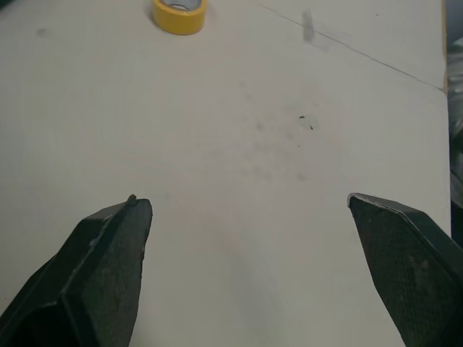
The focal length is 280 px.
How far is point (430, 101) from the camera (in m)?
0.263
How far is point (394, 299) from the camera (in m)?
0.073
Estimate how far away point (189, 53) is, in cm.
22.2
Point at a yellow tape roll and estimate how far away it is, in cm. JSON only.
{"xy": [176, 21], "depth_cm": 22.2}
